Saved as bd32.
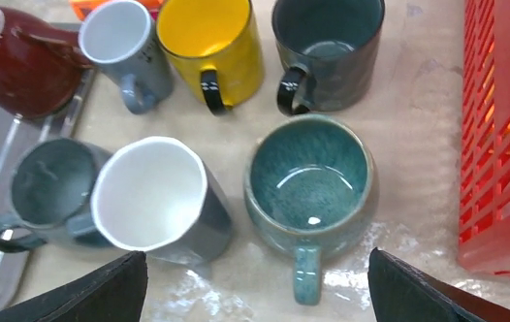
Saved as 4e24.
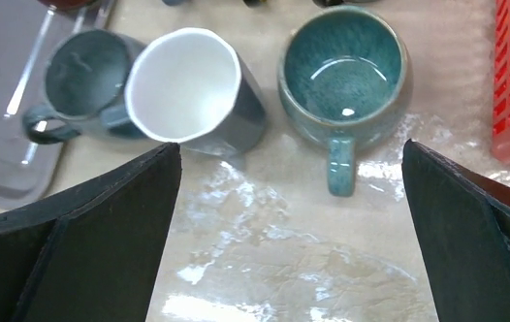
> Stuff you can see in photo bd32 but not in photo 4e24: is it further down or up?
Up
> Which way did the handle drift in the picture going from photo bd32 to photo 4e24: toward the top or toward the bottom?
Toward the top
